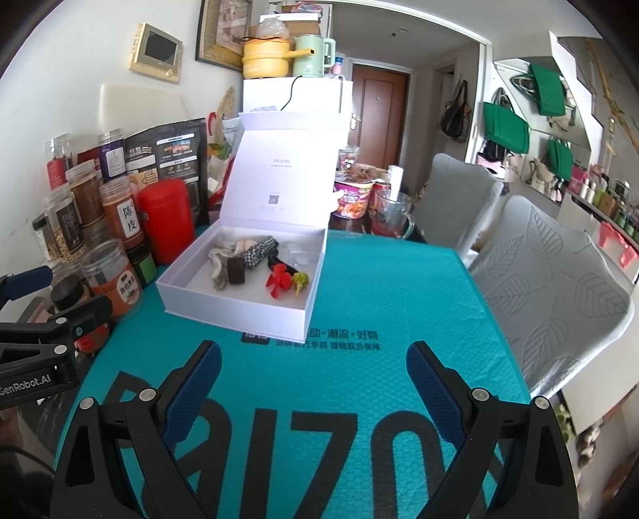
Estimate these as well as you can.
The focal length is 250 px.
1. Give me the depth of point [239, 183]. Measure in mm. Tell me briefly.
I'd estimate 471 millimeters.
2. Estimate how far from the lens point [290, 380] is. Measure in mm. Tell me briefly.
I'd say 264 millimeters.
3. How far into the scene is point [505, 167], counting from the camera (mm)? Tell me briefly.
Depth: 1387 millimeters.
4. Need depth of point [431, 160] from the camera. Measure in mm. Tell me briefly.
That's 2606 millimeters.
